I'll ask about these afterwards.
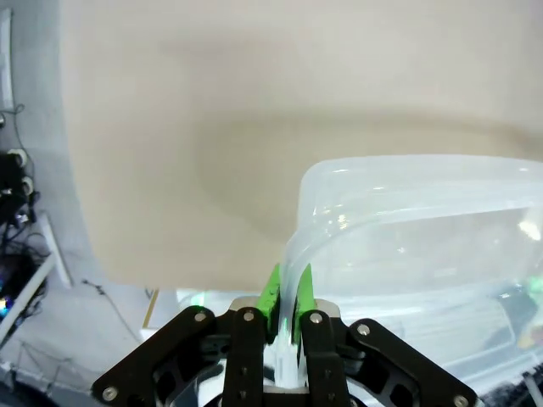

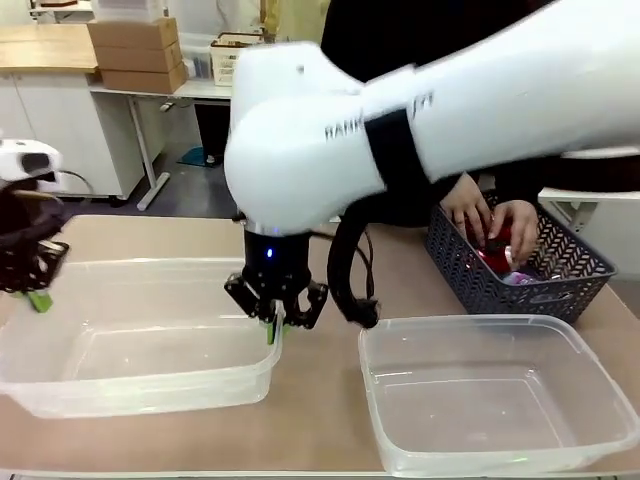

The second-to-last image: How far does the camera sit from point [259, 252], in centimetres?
32.5
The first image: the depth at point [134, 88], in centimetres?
23.8
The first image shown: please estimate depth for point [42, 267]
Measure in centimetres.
130.6
